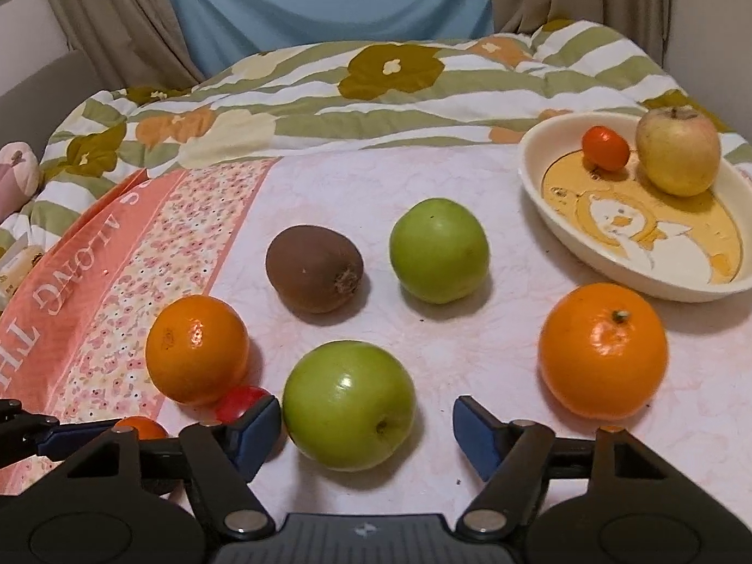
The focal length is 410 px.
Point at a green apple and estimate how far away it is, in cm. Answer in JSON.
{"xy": [350, 396], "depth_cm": 14.3}
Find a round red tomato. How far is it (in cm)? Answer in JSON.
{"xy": [604, 147], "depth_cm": 24.0}
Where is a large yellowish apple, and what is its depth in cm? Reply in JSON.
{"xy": [677, 140], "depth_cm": 19.3}
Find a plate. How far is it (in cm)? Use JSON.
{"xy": [707, 246], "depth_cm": 19.7}
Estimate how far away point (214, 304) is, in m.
0.197
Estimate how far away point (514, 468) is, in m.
0.074
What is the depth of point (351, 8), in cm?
114.5
